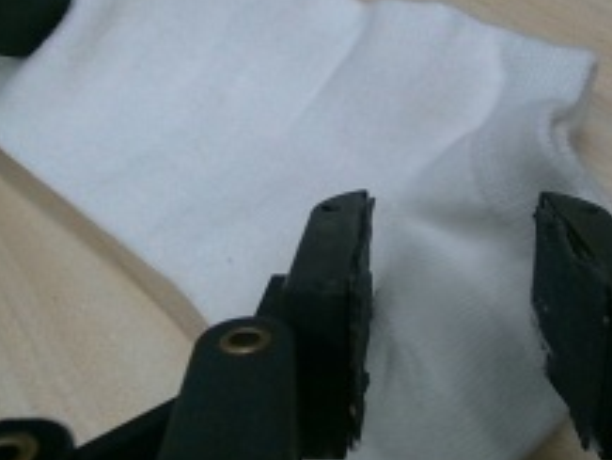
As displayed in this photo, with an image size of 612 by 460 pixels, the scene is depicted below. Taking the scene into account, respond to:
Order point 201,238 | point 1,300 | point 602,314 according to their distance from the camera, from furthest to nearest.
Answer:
point 1,300, point 201,238, point 602,314

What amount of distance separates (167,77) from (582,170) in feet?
0.321

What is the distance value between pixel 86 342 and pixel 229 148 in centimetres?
4.9

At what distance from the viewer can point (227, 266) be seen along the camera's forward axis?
4.49 inches

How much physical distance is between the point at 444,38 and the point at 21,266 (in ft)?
0.346

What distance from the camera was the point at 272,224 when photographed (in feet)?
0.383

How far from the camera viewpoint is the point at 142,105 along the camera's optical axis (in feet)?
0.484

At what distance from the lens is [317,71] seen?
0.451 feet

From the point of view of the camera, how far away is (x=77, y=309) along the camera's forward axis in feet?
0.455

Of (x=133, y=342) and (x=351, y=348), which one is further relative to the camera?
(x=133, y=342)

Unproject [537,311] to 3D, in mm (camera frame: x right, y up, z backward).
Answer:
(35, -12, -88)

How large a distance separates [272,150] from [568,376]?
7.6 centimetres

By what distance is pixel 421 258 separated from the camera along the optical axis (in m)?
0.099

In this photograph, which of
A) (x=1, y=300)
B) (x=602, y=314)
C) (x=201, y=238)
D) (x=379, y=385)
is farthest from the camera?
(x=1, y=300)

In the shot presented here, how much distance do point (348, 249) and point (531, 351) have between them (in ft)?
0.113

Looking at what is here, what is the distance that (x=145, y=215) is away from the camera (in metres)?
0.129

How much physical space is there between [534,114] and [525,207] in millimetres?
17

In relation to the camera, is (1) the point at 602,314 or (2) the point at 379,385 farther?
(2) the point at 379,385

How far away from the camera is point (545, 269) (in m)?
0.084

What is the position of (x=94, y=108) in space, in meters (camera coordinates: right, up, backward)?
(-0.048, 0.029, -0.150)

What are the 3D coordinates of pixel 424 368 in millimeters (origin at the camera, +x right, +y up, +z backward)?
(18, -21, -91)

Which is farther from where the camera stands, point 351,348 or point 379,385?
point 379,385

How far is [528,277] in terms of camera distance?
0.094 metres
